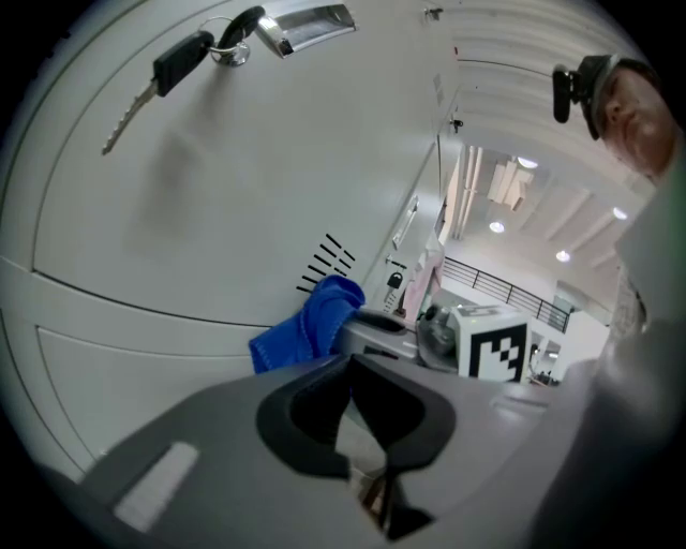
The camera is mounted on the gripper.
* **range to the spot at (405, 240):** 14.6 inches
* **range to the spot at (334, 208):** 6.5 inches
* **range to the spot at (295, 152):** 4.2 inches
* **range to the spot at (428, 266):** 46.3 inches
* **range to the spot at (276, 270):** 5.5 inches
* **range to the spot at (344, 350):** 5.4 inches
